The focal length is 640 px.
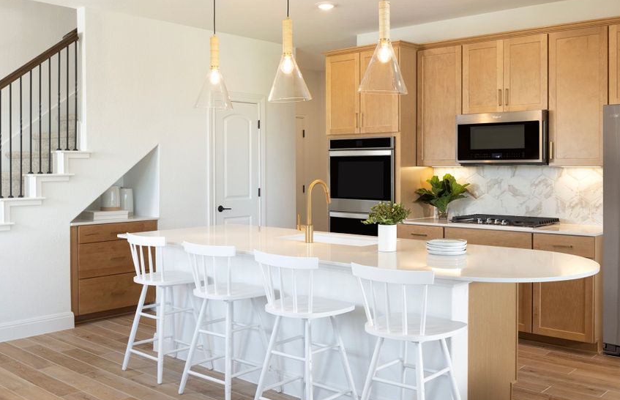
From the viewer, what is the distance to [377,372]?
3.30 m

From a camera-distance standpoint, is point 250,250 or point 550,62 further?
point 550,62

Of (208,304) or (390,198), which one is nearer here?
(208,304)

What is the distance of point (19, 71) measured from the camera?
502 centimetres

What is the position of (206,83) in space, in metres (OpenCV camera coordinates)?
(-0.64, -0.71, 3.95)

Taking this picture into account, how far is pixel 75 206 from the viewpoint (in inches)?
211

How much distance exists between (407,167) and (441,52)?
3.40ft

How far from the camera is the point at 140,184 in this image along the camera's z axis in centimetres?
615

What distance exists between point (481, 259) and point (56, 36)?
16.7 feet

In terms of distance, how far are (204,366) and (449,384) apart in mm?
1818

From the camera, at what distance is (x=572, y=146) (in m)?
4.86

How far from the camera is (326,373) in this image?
3509mm

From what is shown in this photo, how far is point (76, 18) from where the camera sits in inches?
267

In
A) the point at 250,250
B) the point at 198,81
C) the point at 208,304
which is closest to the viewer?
the point at 250,250

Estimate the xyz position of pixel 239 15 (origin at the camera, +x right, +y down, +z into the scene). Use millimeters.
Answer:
(-611, -1602, 5611)

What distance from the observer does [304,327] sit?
353 cm

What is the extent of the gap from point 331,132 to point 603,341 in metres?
2.96

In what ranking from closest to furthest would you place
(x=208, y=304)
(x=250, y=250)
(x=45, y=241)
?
1. (x=250, y=250)
2. (x=208, y=304)
3. (x=45, y=241)

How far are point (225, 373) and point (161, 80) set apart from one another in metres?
3.13

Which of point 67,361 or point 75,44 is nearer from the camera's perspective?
point 67,361

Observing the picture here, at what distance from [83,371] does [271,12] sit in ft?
10.6

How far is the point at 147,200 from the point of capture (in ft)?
19.9

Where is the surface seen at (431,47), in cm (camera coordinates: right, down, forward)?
(107, -134, 564)
